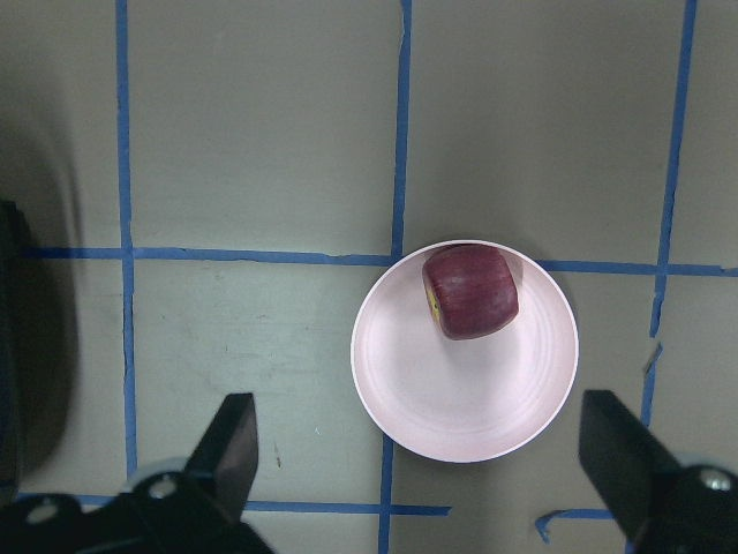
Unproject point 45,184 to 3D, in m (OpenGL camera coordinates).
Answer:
(-0.291, 0.080, -0.471)

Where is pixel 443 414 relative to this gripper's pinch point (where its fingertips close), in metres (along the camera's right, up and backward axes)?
(0.049, -0.091, -0.340)

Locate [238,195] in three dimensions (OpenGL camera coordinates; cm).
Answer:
(-12.4, 7.0, -47.5)

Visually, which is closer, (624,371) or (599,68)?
(599,68)

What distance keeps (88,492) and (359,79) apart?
0.458 metres

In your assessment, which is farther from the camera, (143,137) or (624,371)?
(624,371)

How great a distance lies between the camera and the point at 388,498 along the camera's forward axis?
20.28 inches

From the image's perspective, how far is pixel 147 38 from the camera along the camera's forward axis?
456 millimetres

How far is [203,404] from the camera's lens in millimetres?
500

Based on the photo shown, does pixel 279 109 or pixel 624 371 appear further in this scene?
pixel 624 371

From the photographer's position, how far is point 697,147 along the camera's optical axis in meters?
0.475

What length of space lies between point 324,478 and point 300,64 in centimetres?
37.7

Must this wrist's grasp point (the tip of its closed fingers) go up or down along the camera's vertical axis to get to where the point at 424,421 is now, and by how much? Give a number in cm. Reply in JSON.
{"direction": "down", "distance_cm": 9.6}

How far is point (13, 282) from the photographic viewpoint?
0.482 metres

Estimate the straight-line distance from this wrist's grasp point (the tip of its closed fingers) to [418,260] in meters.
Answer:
0.312

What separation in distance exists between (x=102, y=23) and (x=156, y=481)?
1.557ft

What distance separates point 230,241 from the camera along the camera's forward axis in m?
0.481

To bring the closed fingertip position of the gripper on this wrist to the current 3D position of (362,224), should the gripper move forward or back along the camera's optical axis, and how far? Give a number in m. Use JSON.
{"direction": "forward", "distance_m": 0.321}

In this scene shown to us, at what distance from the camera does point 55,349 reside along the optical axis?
491 millimetres

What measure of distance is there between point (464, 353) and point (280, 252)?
0.190m

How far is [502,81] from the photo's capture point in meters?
0.465

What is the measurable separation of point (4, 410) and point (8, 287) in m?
0.109

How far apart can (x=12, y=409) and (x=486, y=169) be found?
0.457 m

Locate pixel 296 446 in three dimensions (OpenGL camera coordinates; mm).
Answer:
(-77, -161, -507)

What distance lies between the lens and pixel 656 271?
0.490 meters
